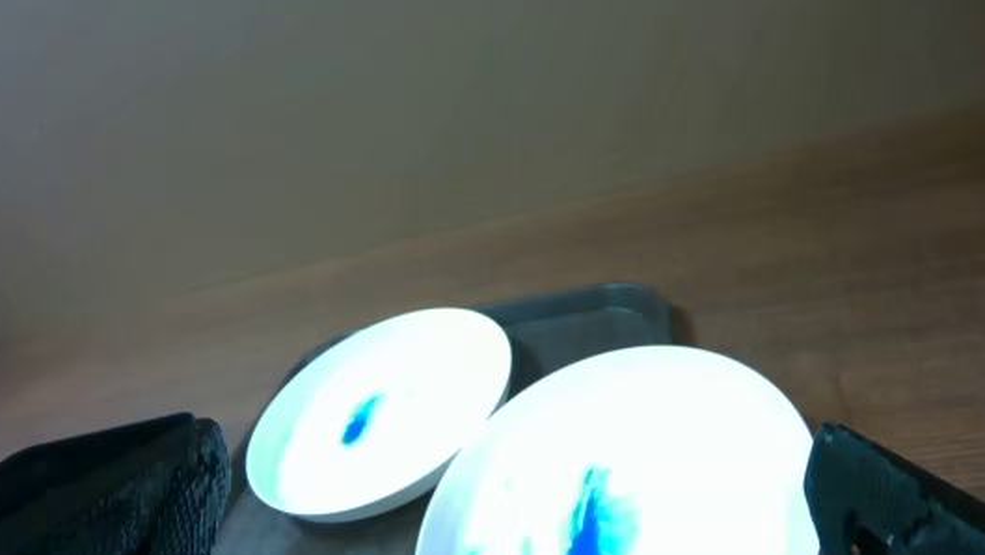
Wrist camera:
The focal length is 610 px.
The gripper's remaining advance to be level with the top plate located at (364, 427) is 23.9 centimetres.
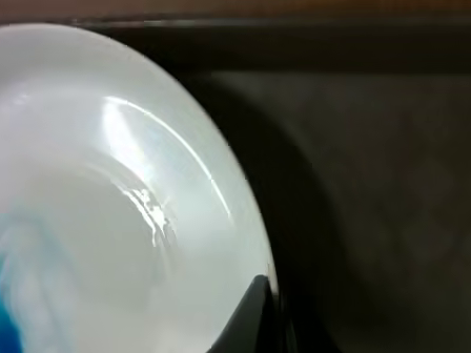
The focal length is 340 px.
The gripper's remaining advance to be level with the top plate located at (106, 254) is 2.4 centimetres.
